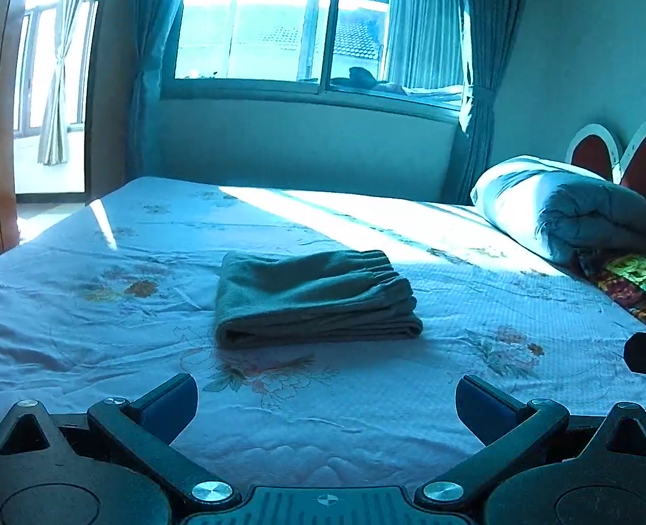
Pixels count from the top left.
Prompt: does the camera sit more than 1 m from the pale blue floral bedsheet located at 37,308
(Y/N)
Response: N

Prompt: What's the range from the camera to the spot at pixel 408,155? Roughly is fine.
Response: 2.1 m

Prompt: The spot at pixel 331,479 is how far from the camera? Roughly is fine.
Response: 0.3 m

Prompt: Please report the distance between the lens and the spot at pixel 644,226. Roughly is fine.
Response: 1.0 m

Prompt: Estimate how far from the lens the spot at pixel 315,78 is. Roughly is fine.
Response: 2.0 m

